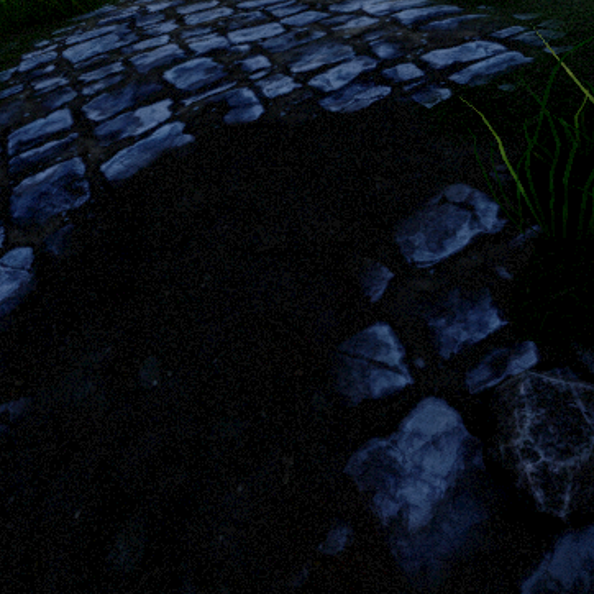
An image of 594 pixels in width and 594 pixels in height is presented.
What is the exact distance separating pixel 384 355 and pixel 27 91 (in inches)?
113

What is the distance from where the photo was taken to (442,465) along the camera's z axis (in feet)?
4.05

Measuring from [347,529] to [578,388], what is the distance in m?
0.58

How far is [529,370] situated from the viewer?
1.17m

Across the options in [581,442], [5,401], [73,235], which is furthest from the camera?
[73,235]

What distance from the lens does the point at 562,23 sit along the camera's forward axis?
2.33 metres

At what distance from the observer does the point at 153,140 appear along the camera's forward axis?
2378 mm

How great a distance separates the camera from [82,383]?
172cm

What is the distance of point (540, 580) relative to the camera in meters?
1.06

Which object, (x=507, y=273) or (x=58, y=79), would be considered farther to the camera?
(x=58, y=79)

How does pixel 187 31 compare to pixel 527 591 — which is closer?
pixel 527 591

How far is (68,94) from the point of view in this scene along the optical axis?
2.89 metres

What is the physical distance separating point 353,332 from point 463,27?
1874mm

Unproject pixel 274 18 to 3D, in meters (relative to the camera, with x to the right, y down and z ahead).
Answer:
(-0.14, -1.82, 3.23)

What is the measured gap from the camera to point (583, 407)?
105 cm

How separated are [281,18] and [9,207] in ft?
6.63

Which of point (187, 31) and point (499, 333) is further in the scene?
point (187, 31)

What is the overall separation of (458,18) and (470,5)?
0.30 m

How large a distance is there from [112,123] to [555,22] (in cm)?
223

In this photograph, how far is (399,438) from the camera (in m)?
1.30

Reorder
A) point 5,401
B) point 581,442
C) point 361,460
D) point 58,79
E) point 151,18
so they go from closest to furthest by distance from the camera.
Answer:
point 581,442
point 361,460
point 5,401
point 58,79
point 151,18

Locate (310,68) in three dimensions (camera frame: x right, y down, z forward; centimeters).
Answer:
(7, -113, 246)

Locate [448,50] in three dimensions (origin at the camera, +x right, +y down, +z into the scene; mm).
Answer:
(704, -1149, 2296)
